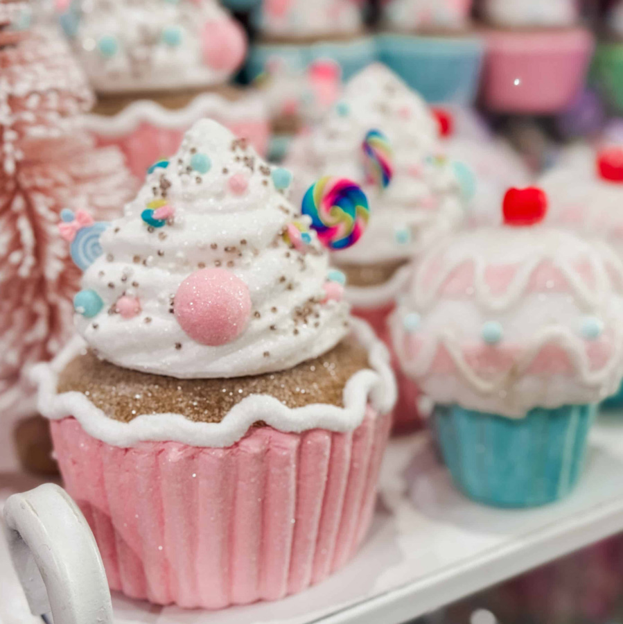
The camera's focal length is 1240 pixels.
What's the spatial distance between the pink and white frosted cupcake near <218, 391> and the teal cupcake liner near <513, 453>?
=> 12.4 cm.
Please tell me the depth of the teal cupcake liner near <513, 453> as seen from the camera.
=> 45.1 cm.
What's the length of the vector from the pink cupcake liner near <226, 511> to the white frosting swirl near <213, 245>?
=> 8.3 cm.
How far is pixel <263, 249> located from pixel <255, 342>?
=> 3.1 cm.
